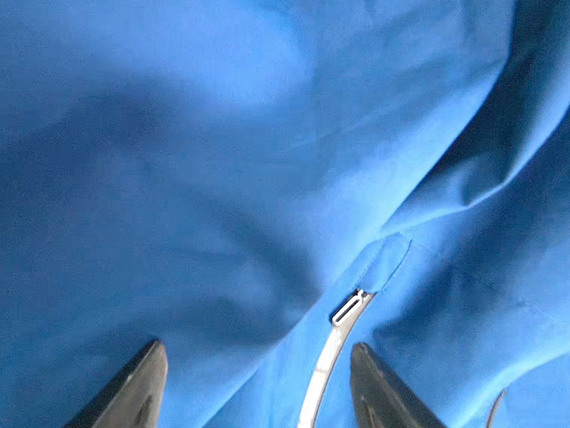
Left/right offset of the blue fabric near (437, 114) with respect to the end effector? 6.1 centimeters right
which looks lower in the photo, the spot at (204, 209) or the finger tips The finger tips
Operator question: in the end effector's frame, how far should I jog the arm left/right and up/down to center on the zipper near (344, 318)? 5.4 centimeters right, then 3.6 centimeters down
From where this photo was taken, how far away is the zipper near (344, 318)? Around 15.5 centimeters
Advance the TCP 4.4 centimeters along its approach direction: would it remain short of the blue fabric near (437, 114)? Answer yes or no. No
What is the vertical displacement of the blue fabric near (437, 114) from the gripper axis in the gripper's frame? 7.8 centimeters up
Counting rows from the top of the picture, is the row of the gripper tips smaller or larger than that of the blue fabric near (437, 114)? Larger
